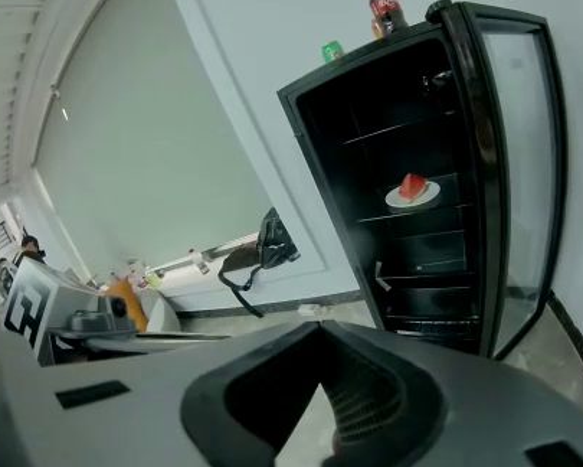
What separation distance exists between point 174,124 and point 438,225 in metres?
1.362

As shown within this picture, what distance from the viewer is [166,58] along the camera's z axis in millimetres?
842

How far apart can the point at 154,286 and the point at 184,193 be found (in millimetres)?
1229

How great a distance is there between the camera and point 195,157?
112.9cm

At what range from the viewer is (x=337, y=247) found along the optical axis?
1.056 metres

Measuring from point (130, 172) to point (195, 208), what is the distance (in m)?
0.601

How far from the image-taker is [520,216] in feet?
1.235

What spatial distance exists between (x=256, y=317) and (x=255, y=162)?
1.094m

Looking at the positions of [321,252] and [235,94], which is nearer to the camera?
[235,94]

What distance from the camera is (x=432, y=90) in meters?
0.333

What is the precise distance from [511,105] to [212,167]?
4.063ft

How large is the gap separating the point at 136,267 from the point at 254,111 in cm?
209.2

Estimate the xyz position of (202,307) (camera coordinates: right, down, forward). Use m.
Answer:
(-0.774, 0.638, 1.814)

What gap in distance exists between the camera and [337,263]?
3.647 ft

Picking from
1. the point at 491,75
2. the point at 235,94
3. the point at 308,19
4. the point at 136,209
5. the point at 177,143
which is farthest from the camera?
the point at 136,209

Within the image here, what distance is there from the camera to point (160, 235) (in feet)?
5.371

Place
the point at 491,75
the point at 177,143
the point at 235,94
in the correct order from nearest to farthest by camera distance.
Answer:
the point at 491,75 < the point at 235,94 < the point at 177,143

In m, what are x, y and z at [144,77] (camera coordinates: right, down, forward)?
(-0.843, -0.828, 0.932)

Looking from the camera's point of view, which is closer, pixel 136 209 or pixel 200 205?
pixel 200 205

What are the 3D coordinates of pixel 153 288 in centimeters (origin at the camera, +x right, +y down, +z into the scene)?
(-136.9, 55.5, 200.1)

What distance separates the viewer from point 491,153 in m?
0.256

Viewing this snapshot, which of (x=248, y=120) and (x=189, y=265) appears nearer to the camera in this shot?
(x=248, y=120)

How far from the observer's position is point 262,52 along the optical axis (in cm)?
69.5
